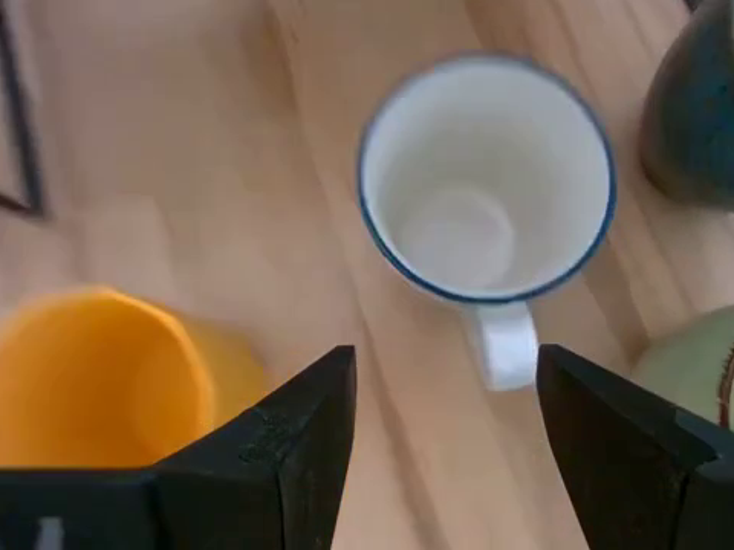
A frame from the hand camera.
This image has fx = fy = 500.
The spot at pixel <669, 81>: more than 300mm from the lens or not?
no
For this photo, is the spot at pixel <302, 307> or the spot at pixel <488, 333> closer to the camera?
the spot at pixel <488, 333>
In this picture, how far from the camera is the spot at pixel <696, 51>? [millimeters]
approx. 176mm
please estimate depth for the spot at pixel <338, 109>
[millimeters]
approx. 280mm
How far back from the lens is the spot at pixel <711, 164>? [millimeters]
approx. 191mm
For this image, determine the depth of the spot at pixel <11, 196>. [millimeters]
approx. 285mm
